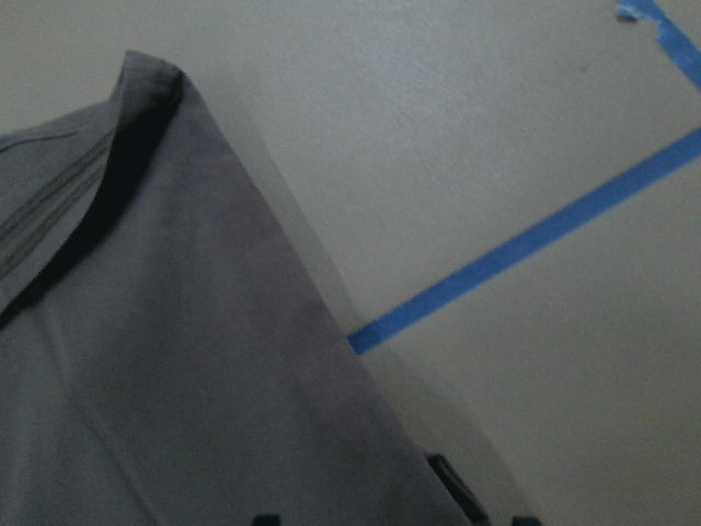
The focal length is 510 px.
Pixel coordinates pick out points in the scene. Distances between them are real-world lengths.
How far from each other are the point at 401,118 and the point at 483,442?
0.467 ft

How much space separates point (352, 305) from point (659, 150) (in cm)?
13.8

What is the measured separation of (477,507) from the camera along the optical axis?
0.630ft

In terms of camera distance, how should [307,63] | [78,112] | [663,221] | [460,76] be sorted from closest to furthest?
[663,221] → [460,76] → [307,63] → [78,112]

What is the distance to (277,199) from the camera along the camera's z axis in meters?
0.239

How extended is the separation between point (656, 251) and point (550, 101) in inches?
2.95

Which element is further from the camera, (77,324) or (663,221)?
(77,324)

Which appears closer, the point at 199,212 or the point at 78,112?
the point at 199,212

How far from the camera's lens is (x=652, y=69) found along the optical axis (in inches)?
8.12

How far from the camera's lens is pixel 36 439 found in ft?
0.808

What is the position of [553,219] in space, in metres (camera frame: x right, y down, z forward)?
(0.082, -0.017, 0.205)

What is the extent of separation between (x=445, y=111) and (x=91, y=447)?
0.226 metres

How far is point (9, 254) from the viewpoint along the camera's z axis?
274 millimetres

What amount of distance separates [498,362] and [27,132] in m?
0.283

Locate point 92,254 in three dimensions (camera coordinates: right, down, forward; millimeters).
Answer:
(-133, -3, 260)

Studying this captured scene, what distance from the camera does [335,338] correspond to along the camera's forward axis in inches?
8.49

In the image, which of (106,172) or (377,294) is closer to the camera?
(377,294)

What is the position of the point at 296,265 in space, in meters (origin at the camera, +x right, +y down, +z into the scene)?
(-0.025, 0.002, 0.230)

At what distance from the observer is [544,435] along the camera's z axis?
0.191 metres

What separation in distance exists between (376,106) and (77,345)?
18.7cm

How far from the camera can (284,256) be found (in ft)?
0.760

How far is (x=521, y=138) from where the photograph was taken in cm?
21.5

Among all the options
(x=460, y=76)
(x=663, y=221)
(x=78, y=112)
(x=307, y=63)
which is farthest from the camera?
(x=78, y=112)
